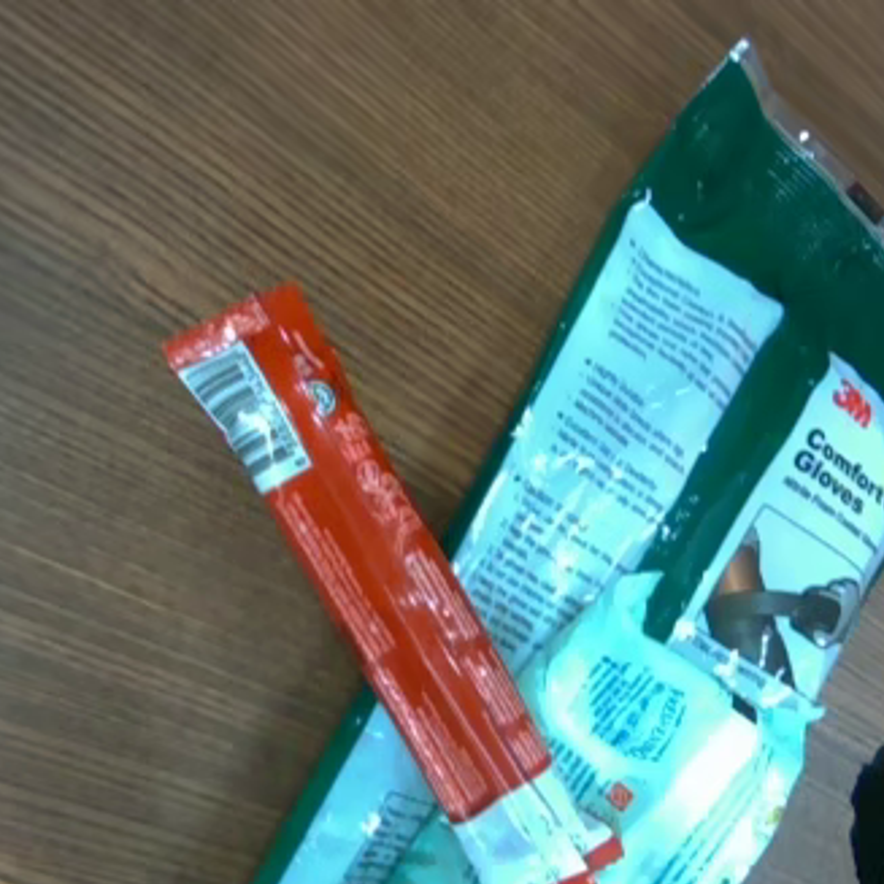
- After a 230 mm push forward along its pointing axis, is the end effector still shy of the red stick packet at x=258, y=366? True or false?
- False
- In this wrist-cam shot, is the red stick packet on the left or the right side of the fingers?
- Left
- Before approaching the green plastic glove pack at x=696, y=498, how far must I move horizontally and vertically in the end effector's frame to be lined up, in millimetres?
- Right 76 mm, down 31 mm
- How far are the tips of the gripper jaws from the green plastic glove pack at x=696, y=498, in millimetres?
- 158 mm
